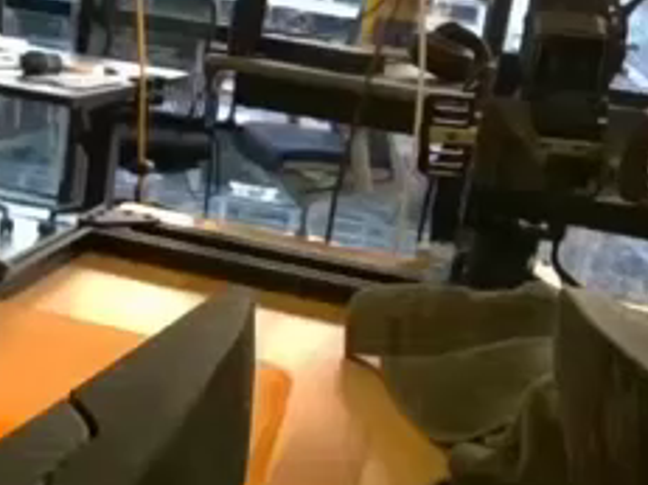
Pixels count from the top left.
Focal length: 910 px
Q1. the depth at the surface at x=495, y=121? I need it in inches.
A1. 23.2 in.

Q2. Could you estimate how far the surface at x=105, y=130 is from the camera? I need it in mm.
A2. 2411 mm.

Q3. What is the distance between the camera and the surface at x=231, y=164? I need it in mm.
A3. 2830 mm.

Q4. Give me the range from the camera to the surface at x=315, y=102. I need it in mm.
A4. 1191 mm.

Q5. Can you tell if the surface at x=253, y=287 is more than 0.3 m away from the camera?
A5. Yep.

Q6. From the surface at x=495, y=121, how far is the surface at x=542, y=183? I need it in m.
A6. 0.051 m.

